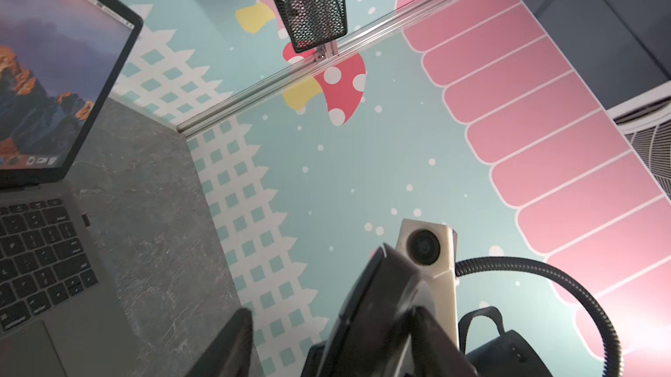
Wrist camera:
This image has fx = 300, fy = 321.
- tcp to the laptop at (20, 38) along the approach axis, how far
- Around 19.4 centimeters.
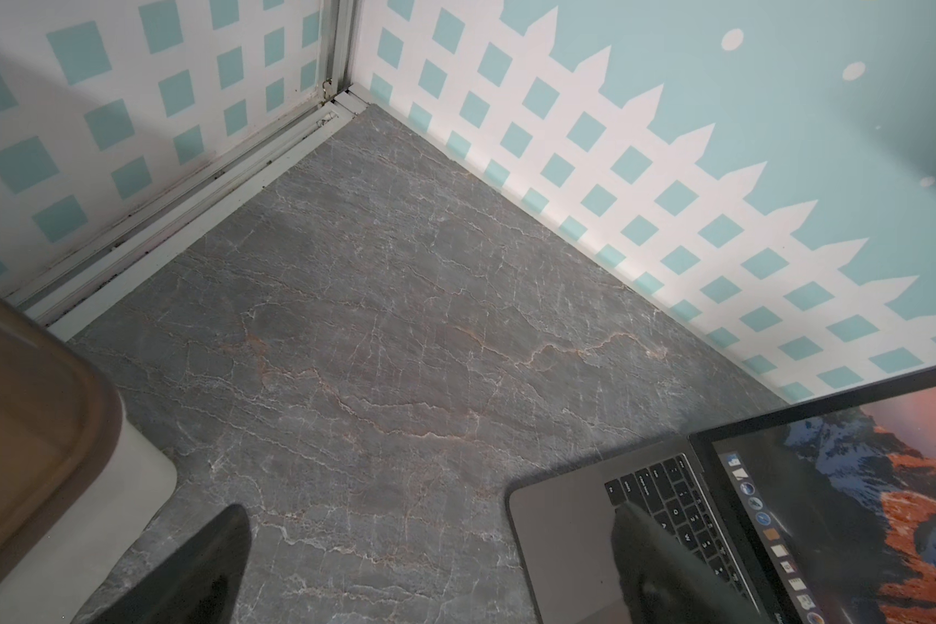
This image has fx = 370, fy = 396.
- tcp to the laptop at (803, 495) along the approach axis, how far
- Around 14.1 centimeters.
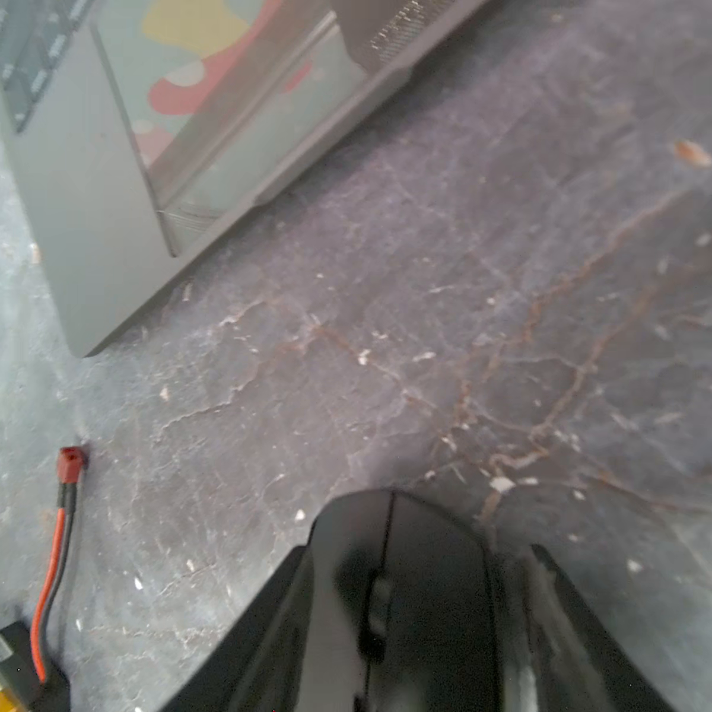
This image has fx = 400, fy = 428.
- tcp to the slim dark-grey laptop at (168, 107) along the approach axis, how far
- Around 9.2 centimeters.
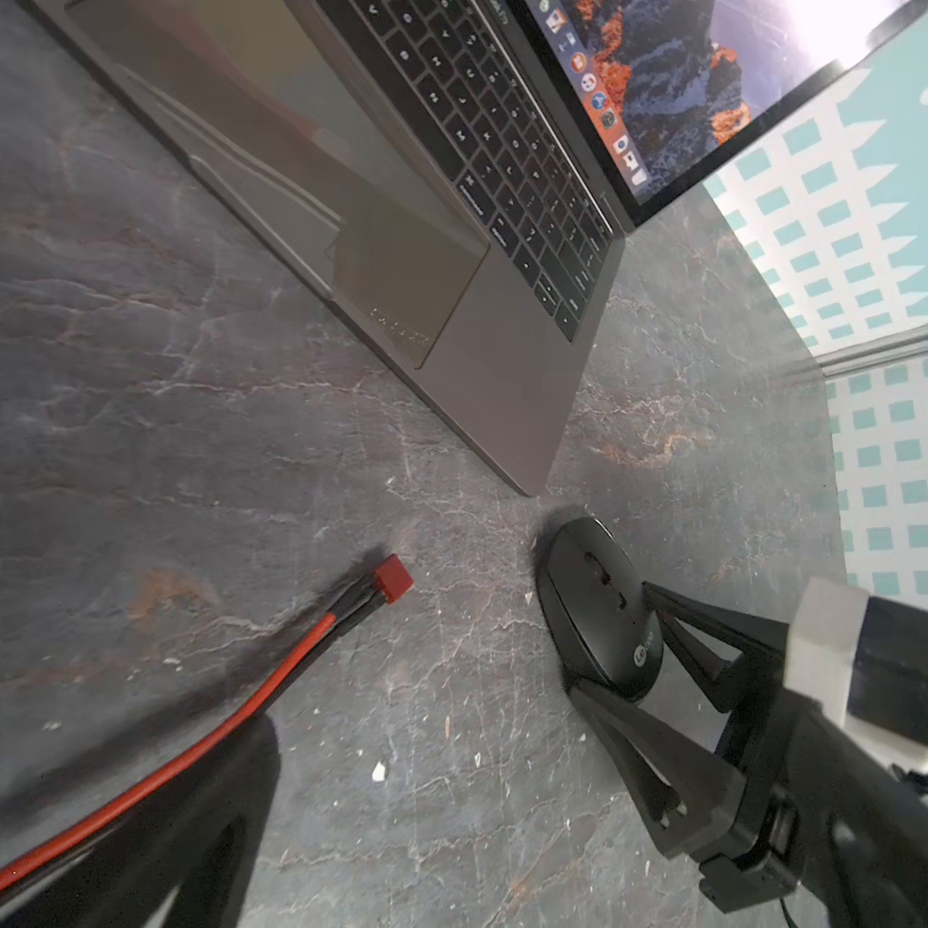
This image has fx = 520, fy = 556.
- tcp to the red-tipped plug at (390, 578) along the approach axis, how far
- Around 8.4 centimeters.
